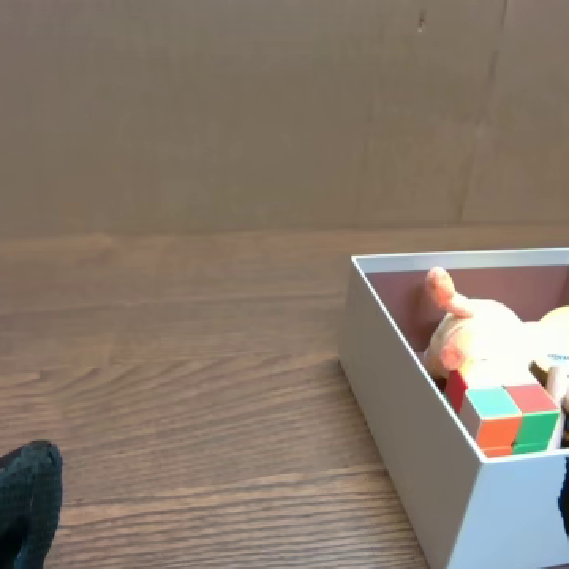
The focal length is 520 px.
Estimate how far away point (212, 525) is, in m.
0.273
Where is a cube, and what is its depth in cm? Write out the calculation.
Position in the image: (490, 416)
Edges: (488, 389), (492, 448)
Size in pixels = √((492 − 488)² + (448 − 389)²) = 59 px
True size ≈ 3.3 cm
Distance from the camera = focal length × true size / size in pixels = 520 × 3.3 / 59 = 29.1 cm
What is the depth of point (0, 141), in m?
0.509
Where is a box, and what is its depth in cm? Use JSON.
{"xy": [479, 500], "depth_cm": 21.9}
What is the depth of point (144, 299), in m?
0.464
